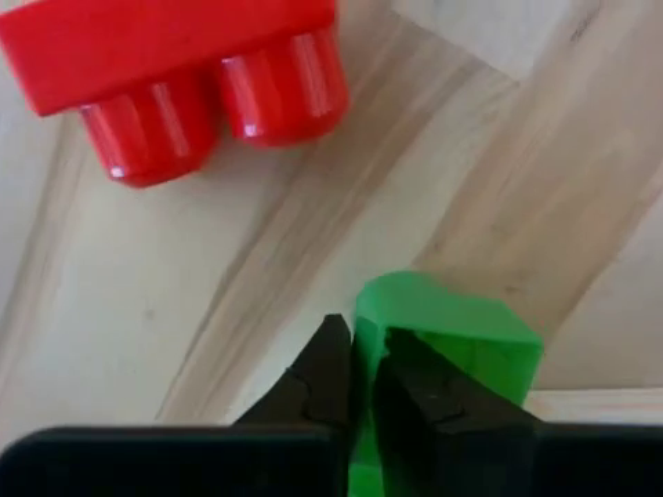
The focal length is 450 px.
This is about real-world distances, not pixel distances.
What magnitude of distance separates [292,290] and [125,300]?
5.0cm

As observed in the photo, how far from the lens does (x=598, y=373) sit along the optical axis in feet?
0.416

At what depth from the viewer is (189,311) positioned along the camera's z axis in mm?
130

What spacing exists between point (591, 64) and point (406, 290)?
0.225 feet

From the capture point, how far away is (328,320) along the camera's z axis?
100 mm

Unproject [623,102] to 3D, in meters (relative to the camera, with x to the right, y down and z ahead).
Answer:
(0.069, -0.035, 0.108)

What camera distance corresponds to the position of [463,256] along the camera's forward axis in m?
0.120

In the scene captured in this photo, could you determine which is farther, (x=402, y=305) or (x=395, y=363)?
(x=402, y=305)

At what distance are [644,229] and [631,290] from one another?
1.6cm

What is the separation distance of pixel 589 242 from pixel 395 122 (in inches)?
2.32

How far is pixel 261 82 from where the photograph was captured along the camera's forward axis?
85 mm

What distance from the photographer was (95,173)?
12.0 centimetres

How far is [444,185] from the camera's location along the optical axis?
0.116 meters

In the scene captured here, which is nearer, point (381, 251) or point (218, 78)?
point (218, 78)

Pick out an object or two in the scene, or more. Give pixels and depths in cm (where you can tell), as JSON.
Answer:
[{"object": "small green block", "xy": [450, 338]}, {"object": "red two-stud block", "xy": [169, 69], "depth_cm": 8.2}]

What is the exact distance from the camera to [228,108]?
0.090m

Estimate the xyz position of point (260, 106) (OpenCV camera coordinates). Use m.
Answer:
(-0.014, -0.028, 0.087)

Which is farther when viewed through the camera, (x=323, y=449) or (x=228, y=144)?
(x=228, y=144)
